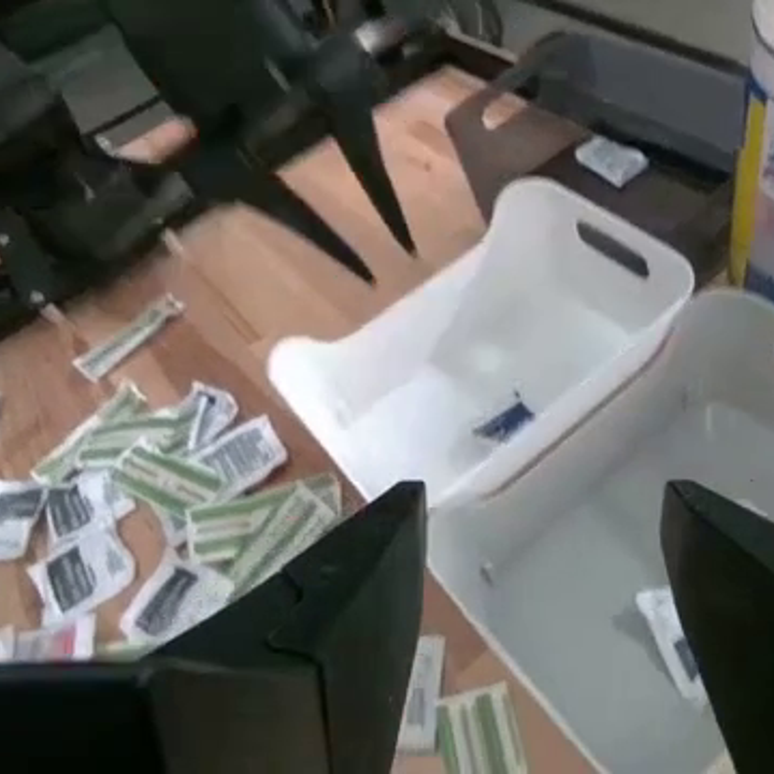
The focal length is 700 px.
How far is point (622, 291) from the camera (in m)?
0.41
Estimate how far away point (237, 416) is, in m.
0.45
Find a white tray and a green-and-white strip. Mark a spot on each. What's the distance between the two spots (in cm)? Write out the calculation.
White tray: at (545, 555), depth ≈ 35.0 cm
Green-and-white strip: at (95, 364), depth ≈ 50.4 cm
Difference across the image ≈ 33.0 cm
Depth difference = 50.4 - 35.0 = 15.4 cm
Distance = sqrt(difference across the image^2 + depth difference^2) = sqrt(33.0^2 + 15.4^2) = 36.4 cm
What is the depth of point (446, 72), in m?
0.66
